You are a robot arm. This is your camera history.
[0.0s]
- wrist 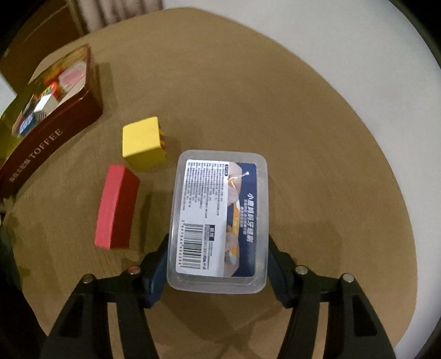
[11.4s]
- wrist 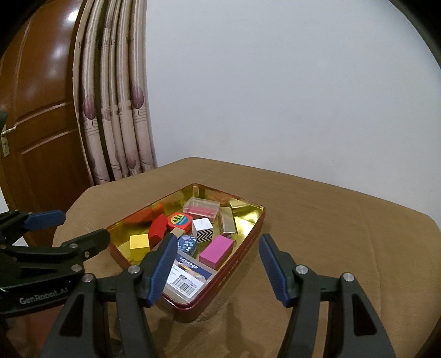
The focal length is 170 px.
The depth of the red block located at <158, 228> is 30 cm.
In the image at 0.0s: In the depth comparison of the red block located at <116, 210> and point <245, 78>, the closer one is the red block located at <116, 210>.
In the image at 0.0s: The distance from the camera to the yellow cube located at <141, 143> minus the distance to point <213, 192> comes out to 3 cm.
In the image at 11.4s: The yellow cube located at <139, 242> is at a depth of 25 cm.
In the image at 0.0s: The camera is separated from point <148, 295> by 6 cm.
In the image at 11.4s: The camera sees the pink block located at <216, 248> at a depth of 28 cm.
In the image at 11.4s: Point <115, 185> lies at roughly 48 cm from the camera.
